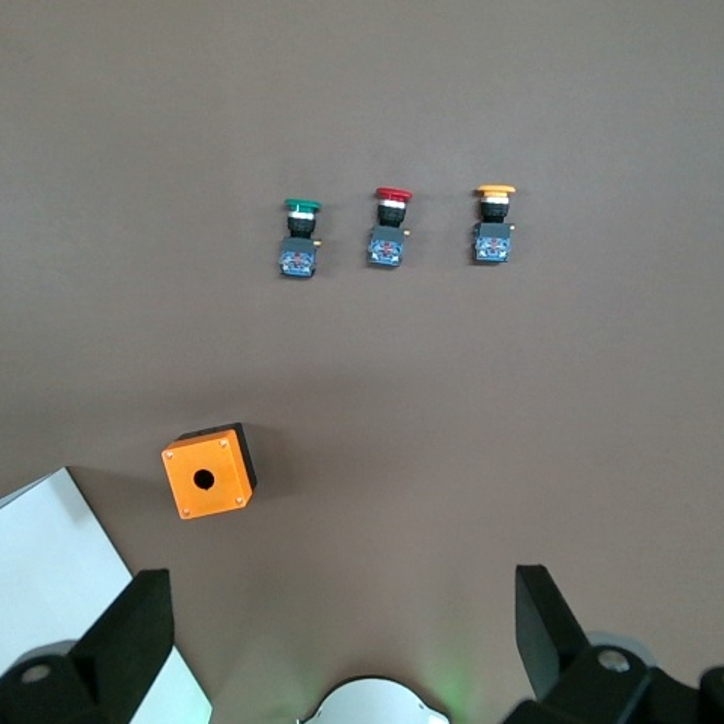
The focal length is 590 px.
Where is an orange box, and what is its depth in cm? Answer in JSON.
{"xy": [208, 466], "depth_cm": 60.2}
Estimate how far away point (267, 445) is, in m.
0.663
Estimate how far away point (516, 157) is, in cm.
61.1
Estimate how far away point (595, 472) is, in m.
0.670
